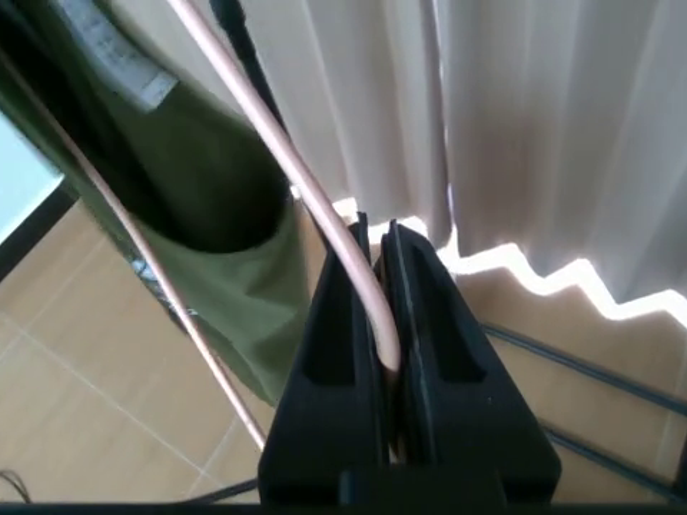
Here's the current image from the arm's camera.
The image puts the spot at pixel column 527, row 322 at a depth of 108 centimetres.
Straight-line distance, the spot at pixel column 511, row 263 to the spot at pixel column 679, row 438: 48 centimetres.
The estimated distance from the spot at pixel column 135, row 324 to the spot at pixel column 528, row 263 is 111 centimetres.
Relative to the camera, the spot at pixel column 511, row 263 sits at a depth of 115 centimetres.
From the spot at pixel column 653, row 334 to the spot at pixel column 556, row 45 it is 67 centimetres.
